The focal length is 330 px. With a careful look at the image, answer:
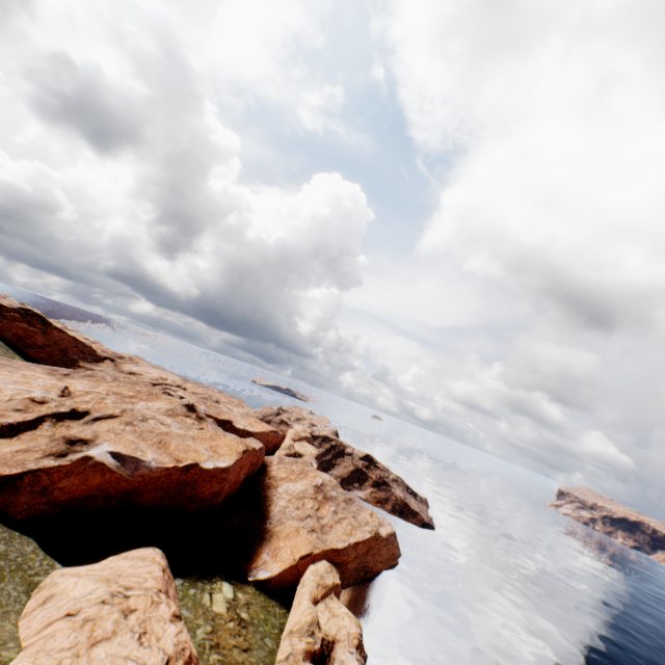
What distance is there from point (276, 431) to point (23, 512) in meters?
54.0

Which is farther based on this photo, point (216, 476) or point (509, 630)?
point (509, 630)

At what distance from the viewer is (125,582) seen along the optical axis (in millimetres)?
22297

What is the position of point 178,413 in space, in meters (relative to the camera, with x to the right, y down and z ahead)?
(-26.21, 13.68, 56.47)

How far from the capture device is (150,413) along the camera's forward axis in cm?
5131

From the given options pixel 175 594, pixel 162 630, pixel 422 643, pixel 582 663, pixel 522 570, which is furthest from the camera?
pixel 522 570

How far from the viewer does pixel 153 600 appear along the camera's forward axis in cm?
2200

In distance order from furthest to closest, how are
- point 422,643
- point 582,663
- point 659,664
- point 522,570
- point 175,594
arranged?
point 522,570, point 659,664, point 582,663, point 422,643, point 175,594

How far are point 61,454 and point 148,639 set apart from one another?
1799cm

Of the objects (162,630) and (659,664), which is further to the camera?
(659,664)

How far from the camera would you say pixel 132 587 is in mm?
22141

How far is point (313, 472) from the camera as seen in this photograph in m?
60.5

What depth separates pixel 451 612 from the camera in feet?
154

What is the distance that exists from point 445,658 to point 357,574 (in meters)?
12.5

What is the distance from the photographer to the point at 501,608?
2101 inches

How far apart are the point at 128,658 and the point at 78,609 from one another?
427cm

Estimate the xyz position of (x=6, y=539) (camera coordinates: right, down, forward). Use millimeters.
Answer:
(-22854, 14544, 23328)

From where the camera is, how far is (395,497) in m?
79.4

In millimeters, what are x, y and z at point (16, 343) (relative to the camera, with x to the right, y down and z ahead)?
(-55726, 1922, 58562)

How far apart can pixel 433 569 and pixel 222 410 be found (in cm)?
5399

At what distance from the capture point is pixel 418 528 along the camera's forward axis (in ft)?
245

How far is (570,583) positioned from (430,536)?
35.4 m
